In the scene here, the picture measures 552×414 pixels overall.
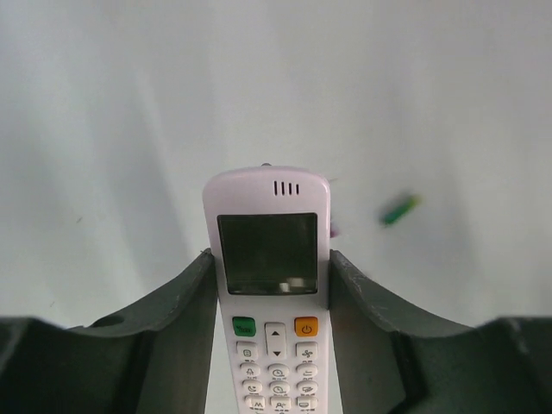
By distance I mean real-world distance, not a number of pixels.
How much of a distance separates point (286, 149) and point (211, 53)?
101mm

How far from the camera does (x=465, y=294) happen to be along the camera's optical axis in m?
0.35

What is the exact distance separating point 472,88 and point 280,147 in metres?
0.21

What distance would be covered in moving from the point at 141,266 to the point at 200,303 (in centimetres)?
20.0

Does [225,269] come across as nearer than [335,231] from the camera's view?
Yes

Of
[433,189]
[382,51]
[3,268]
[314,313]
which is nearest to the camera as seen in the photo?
[314,313]

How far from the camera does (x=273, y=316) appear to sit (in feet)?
0.47

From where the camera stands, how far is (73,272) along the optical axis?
268 millimetres

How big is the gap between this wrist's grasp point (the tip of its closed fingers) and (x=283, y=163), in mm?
161

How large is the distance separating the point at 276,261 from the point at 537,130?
14.79 inches

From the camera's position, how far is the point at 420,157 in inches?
12.97

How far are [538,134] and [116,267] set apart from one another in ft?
1.45

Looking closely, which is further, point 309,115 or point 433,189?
point 433,189

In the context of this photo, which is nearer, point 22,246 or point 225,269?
point 225,269

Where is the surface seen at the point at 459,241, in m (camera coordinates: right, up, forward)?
(0.187, -0.033, 0.347)

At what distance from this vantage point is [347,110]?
0.31 meters

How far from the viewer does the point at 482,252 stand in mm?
354

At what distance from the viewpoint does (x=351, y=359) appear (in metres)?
0.10

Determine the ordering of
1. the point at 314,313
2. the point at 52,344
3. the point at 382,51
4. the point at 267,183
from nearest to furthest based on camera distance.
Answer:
the point at 52,344 < the point at 267,183 < the point at 314,313 < the point at 382,51

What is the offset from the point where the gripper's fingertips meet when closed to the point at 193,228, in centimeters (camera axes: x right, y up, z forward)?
(-7.1, 0.2, 13.7)

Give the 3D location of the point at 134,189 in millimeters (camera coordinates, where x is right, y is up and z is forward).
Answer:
(-118, 17, 273)

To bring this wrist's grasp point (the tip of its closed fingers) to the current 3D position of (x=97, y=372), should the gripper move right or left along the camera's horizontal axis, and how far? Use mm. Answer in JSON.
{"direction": "left", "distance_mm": 25}

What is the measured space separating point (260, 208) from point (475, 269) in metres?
0.32

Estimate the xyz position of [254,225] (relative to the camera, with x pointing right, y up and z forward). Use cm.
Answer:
(-0.9, -0.6, 12.5)

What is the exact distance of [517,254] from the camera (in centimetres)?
36.5

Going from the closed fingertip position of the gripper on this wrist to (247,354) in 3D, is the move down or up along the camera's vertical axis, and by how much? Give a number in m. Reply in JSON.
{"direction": "down", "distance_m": 0.048}

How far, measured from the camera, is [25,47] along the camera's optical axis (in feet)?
0.82
